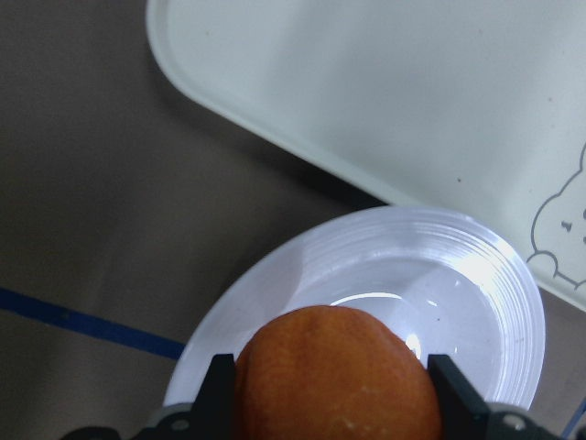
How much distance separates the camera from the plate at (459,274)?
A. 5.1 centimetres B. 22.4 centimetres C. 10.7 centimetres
B

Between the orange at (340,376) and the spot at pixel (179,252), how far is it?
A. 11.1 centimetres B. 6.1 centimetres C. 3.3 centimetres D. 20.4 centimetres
A

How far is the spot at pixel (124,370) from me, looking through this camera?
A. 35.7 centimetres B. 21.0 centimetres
B

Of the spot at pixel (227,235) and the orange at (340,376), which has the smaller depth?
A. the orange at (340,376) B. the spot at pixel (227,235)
A

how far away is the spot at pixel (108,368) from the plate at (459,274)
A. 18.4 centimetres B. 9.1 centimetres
A

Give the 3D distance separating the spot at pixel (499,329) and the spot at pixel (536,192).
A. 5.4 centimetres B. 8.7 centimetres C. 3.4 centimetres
B

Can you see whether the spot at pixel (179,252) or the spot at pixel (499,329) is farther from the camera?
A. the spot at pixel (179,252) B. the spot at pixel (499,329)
B

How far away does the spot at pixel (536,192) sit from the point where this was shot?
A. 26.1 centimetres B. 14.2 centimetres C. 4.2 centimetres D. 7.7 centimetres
A

